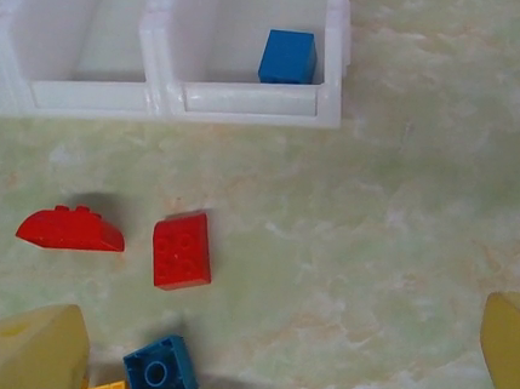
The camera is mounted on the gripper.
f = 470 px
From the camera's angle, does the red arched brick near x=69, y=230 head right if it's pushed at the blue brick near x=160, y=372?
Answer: Yes
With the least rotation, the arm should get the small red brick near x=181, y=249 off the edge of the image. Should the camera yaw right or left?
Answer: Right
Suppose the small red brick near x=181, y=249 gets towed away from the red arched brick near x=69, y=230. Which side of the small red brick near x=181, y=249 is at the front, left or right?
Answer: Right
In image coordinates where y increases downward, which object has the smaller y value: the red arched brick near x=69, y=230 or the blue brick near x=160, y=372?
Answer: The red arched brick
